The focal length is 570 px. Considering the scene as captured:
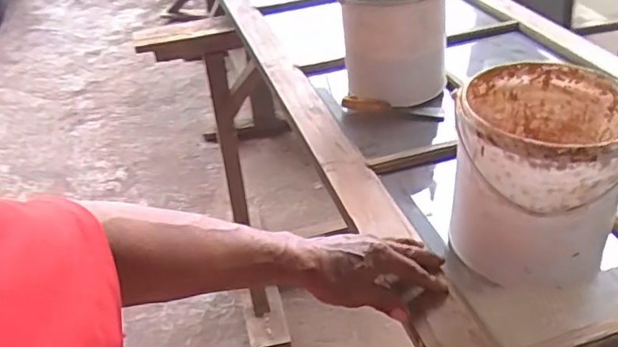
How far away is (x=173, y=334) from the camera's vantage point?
163.4 centimetres

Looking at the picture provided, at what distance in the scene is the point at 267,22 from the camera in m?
1.370

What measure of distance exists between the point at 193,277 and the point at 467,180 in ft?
1.026

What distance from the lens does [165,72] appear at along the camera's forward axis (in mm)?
2684

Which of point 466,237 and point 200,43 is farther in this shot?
point 200,43

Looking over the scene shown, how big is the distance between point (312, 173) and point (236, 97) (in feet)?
2.021

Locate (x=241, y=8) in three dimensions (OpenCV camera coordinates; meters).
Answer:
(-0.160, -0.390, 1.316)

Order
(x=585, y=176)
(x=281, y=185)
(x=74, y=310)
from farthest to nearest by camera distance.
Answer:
(x=281, y=185) → (x=585, y=176) → (x=74, y=310)

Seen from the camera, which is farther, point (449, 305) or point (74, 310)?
point (449, 305)

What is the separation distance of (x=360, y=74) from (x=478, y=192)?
399 millimetres

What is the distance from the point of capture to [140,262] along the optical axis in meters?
0.434

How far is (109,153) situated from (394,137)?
5.752 ft

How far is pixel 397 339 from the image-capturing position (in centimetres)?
158.9

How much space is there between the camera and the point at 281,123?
2482 millimetres

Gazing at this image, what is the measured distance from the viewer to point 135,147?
7.939 feet

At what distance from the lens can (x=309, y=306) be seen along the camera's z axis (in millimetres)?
1668

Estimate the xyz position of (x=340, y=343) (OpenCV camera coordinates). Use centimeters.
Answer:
(8.7, 46.8, 159.5)

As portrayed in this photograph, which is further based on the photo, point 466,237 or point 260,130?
point 260,130

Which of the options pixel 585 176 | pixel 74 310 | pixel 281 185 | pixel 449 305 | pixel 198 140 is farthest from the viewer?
pixel 198 140

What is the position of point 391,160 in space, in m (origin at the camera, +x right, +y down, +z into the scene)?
(0.119, -0.019, 0.820)

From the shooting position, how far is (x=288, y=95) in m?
0.978

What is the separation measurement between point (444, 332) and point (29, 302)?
409mm

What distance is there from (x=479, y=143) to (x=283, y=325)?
1.191 m
